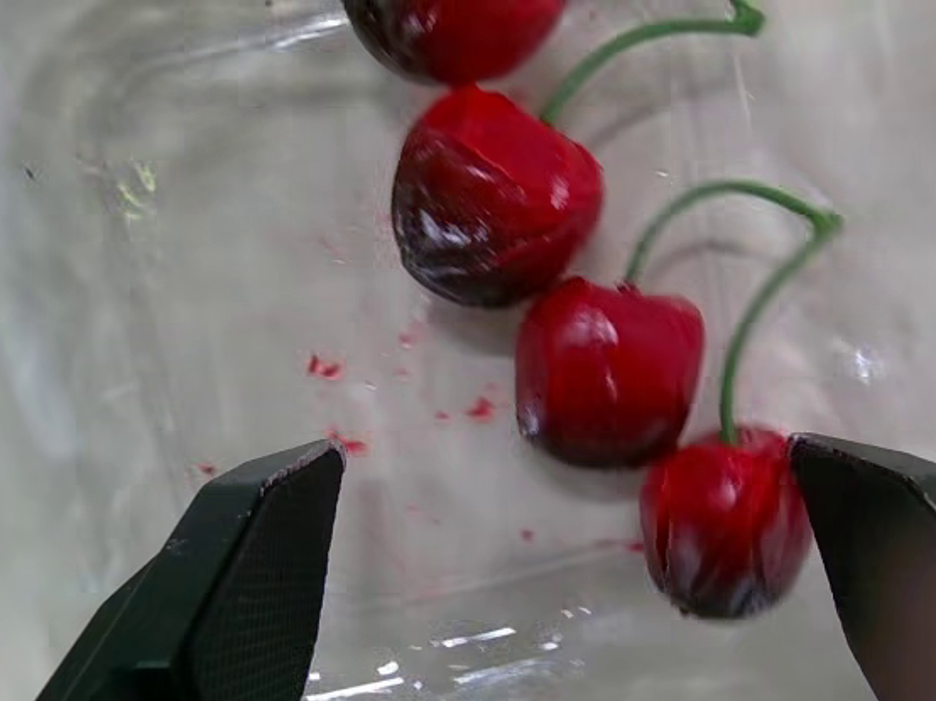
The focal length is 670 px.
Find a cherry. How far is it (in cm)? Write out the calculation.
Location: (453, 41)
Opposite edges: (362, 41), (543, 41)
Apparent size = 543 - 362 = 181 px
True size: about 2.6 cm
Distance from the camera = focal length * true size / apparent size = 670 * 2.6 / 181 = 9.6 cm
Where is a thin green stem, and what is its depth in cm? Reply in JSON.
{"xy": [747, 22], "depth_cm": 10.8}
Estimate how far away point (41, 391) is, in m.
0.113
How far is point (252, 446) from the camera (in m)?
0.117
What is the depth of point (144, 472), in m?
0.116
